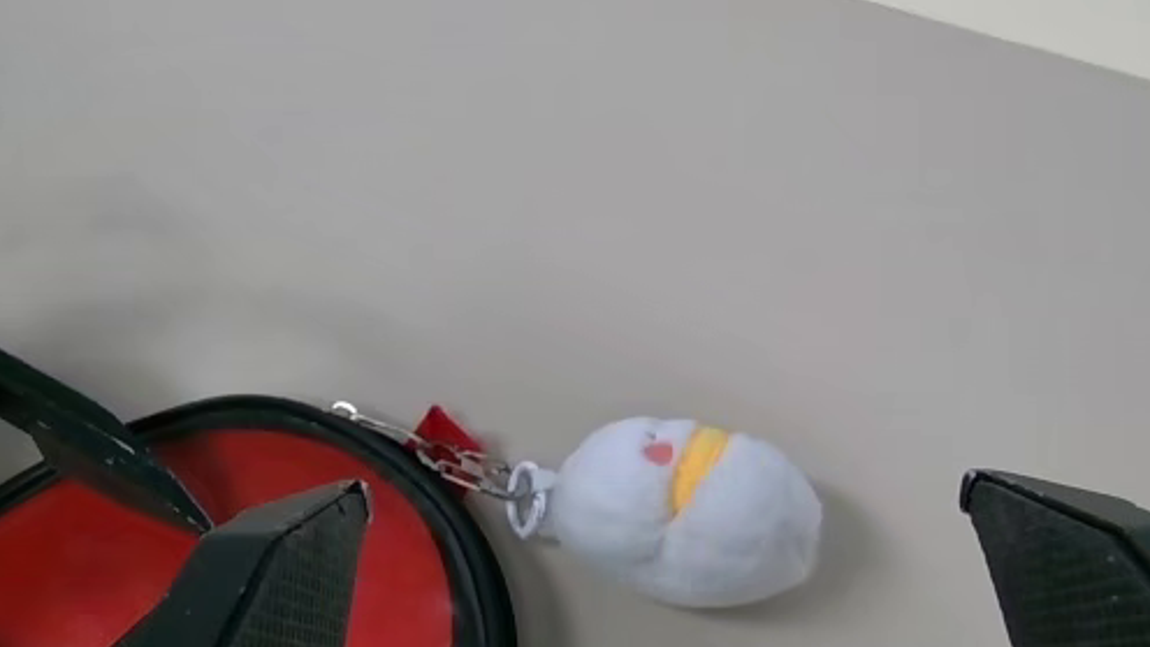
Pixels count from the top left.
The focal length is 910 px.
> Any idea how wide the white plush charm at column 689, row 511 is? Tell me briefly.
Somewhere near 4.5 cm.
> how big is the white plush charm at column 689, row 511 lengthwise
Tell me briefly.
It comes to about 8.6 cm.
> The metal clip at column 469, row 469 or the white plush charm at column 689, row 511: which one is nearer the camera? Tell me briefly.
The white plush charm is nearer the lens.
